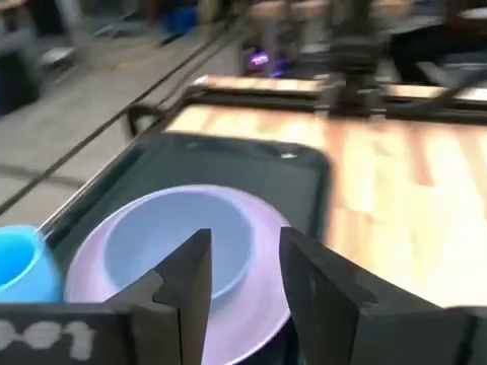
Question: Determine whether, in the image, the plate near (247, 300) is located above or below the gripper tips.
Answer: Below

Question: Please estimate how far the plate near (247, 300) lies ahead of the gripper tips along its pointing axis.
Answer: Around 7.2 inches

